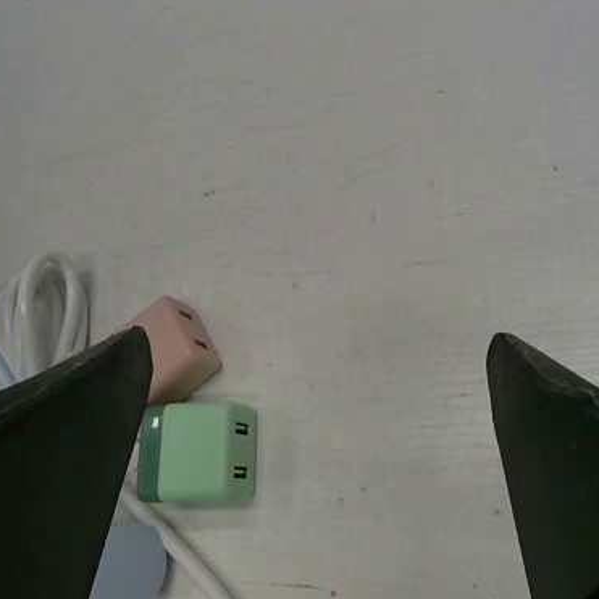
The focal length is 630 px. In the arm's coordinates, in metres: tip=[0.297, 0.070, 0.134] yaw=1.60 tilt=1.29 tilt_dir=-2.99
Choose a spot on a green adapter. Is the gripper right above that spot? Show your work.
Green adapter: pixel (199, 454)
Going straight down, the gripper lands at: (447, 421)
Offset right in the picture ≈ -0.095 m
Offset up in the picture ≈ -0.012 m
Picture right, in the arm's axes = (cos(yaw), sin(yaw)) = (cos(1.60), sin(1.60)) = (-0.029, 1.000)
Picture up, in the arm's axes = (-sin(yaw), cos(yaw)) = (-1.000, -0.029)
Move = offset right × picture right + offset up × picture up = -0.095 × (-0.029, 1.000) + (-0.012) × (-1.000, -0.029) = (0.015, -0.095) m
Target = tip + move = (0.297, 0.070) + (0.015, -0.095) = (0.312, -0.025) m
Length of the move = √(0.015² + (-0.095)²) = 0.096 m
Lined up (within 0.02 m)? 0.096 ≥ 0.02, so no
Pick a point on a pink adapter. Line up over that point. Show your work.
Pink adapter: pixel (175, 349)
Going straight down, the gripper lands at: (447, 421)
Offset right in the picture ≈ -0.112 m
Offset up in the picture ≈ 0.033 m
Picture right, in the arm's axes = (cos(yaw), sin(yaw)) = (cos(1.60), sin(1.60)) = (-0.029, 1.000)
Picture up, in the arm's axes = (-sin(yaw), cos(yaw)) = (-1.000, -0.029)
Move = offset right × picture right + offset up × picture up = -0.112 × (-0.029, 1.000) + 0.033 × (-1.000, -0.029) = (-0.030, -0.113) m
Target = tip + move = (0.297, 0.070) + (-0.030, -0.113) = (0.267, -0.043) m
Length of the move = √((-0.030)² + (-0.113)²) = 0.117 m
Lined up before moving (within 0.02 m)? 0.117 ≥ 0.02, so no
